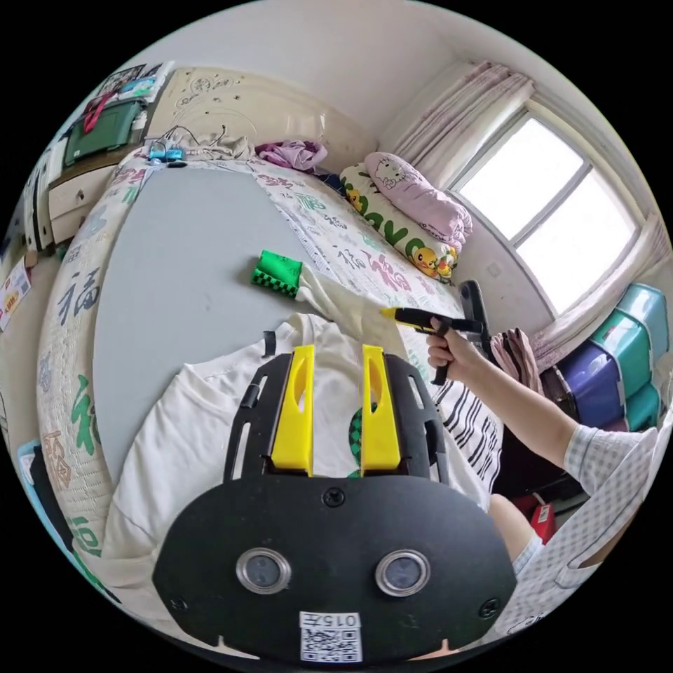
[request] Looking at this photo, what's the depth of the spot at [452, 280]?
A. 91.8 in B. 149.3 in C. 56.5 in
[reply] C.
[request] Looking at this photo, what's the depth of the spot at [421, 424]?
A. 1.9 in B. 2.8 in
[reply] B.
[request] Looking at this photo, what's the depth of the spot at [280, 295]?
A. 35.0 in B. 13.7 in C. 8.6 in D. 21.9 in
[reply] B.
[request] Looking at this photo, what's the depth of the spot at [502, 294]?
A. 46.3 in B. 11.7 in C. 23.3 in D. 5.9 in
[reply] A.
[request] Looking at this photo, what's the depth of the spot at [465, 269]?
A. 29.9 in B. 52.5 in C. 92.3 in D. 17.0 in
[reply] B.
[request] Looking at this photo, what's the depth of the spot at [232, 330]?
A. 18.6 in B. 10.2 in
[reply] B.
